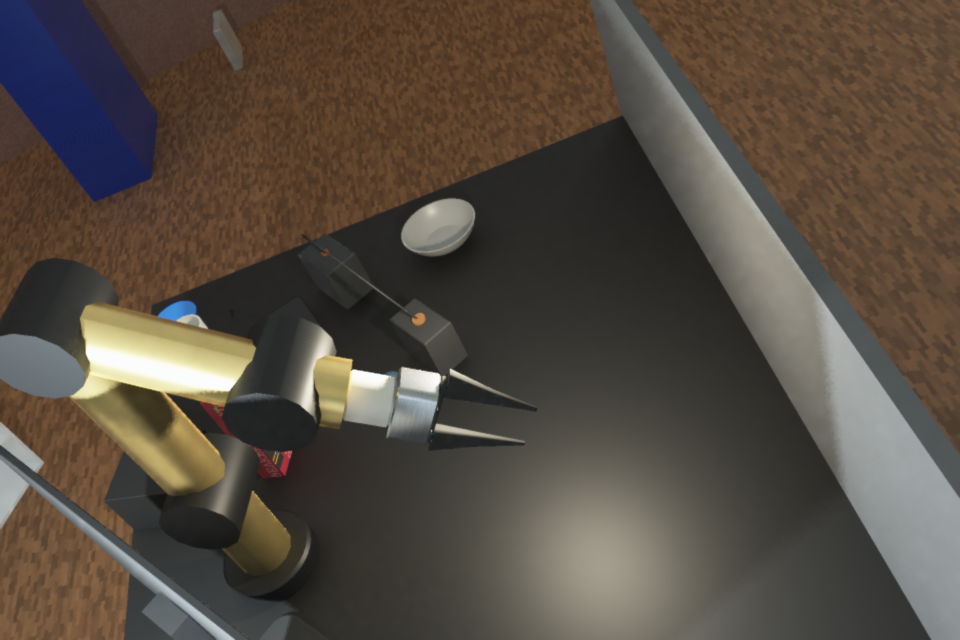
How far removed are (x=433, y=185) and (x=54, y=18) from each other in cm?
163.3

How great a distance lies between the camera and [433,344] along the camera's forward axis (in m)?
1.469

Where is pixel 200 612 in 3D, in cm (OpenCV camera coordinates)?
(-22.5, 23.5, 79.6)

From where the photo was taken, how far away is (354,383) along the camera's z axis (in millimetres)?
1051

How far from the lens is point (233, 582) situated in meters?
1.331

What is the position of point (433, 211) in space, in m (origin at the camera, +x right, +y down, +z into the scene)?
(-0.083, -0.193, 1.763)

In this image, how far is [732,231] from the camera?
4.039ft

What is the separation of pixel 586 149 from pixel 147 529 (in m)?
0.978

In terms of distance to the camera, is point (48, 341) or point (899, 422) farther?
point (48, 341)

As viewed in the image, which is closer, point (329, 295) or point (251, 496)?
point (251, 496)

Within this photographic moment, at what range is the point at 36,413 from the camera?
3.290 metres

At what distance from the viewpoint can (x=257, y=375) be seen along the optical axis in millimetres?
1007

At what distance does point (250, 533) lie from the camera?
1.270 m

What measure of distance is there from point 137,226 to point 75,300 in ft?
10.010

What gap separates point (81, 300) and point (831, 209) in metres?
2.227

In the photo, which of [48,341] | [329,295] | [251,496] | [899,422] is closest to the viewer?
[899,422]

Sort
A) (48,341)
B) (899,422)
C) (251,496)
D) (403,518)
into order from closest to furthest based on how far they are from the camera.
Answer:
(899,422)
(48,341)
(251,496)
(403,518)

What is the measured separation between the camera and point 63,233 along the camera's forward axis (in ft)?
13.296

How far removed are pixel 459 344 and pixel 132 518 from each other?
554 millimetres

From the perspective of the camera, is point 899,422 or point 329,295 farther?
point 329,295

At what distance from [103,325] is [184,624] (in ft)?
1.033

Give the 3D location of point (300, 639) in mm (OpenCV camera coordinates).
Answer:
(-229, 408, 1265)

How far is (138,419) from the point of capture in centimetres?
110.2
